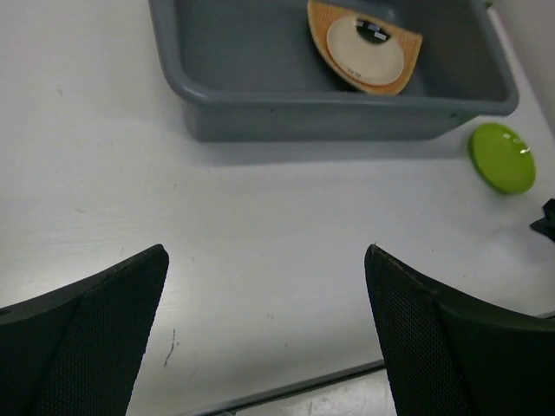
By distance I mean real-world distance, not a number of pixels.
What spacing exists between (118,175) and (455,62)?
564 millimetres

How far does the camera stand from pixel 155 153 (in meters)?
0.449

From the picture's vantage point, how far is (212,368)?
0.387 metres

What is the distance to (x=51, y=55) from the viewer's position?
450 mm

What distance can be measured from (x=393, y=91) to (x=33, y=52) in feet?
1.737

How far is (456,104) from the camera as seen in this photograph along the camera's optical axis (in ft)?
1.496

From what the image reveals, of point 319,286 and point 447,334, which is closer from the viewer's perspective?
point 447,334

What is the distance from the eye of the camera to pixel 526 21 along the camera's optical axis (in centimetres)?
78.6

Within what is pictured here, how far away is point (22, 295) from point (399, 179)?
1.743 ft

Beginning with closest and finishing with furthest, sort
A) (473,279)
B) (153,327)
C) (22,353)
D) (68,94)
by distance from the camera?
1. (22,353)
2. (153,327)
3. (68,94)
4. (473,279)

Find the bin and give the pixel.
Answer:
(303, 121)

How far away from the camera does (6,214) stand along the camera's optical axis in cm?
37.6

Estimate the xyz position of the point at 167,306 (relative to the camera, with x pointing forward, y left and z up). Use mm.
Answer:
(395, 128, -111)

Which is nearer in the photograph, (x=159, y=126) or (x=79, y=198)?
(x=79, y=198)

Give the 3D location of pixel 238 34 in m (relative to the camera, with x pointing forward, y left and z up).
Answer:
(0.552, 0.063, 0.289)

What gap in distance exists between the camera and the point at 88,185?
0.412m

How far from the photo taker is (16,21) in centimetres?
45.0

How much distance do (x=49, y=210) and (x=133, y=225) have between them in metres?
0.093
